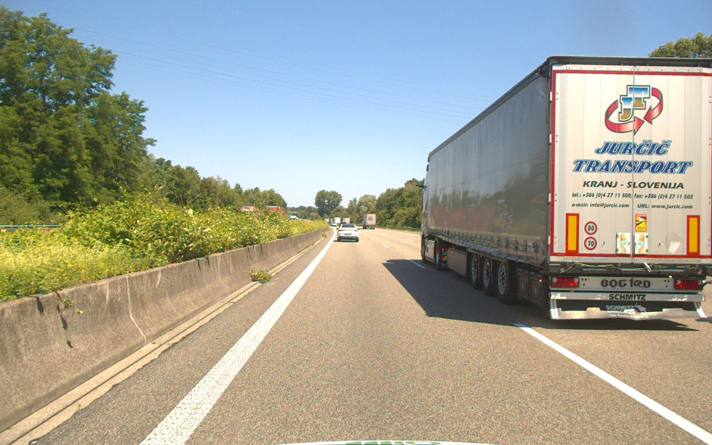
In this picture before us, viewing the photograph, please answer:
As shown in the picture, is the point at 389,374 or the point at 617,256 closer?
the point at 389,374

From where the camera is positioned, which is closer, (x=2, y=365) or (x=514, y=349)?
(x=2, y=365)

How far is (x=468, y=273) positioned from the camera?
15.2m

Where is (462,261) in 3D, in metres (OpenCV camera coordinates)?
(2.71, 1.11, 16.15)

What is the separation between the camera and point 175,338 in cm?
786

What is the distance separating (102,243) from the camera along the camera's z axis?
9405mm

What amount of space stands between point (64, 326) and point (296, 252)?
75.4ft

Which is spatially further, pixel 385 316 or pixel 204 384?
pixel 385 316

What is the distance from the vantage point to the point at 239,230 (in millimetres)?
15467

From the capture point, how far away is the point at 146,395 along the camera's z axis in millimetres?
5183

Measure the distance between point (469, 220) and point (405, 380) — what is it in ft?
31.0

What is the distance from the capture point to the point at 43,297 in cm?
535

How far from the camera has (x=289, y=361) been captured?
6.52 metres

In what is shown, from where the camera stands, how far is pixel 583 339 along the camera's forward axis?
26.2 feet

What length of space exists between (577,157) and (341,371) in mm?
4083

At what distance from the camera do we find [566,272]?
8714 millimetres

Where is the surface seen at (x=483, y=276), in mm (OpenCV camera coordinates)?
(2740, 1226, 13484)

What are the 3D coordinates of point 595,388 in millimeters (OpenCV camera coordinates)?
(2180, 1511, 5599)

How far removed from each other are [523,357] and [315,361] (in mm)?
2402

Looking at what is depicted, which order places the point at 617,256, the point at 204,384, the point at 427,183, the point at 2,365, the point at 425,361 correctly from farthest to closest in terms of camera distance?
the point at 427,183 → the point at 617,256 → the point at 425,361 → the point at 204,384 → the point at 2,365

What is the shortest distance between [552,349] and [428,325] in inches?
82.6

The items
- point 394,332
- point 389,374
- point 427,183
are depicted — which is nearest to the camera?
point 389,374

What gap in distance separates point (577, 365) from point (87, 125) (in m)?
56.7
